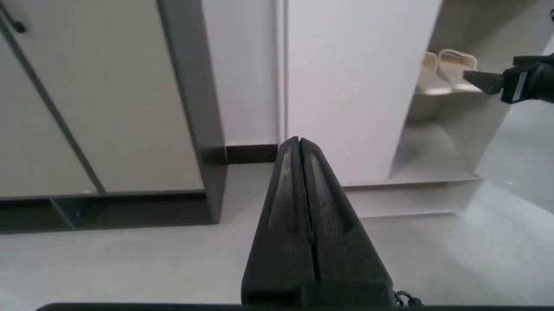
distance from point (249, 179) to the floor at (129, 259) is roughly forty-three centimetres
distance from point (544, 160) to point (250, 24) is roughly seventy-six centimetres
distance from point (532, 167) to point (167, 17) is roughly eighty-two centimetres
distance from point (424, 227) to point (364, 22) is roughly sixty centimetres
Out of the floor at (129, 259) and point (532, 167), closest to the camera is point (532, 167).
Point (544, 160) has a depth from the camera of sixty-one centimetres.
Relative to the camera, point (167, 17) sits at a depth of forty-nine centimetres.
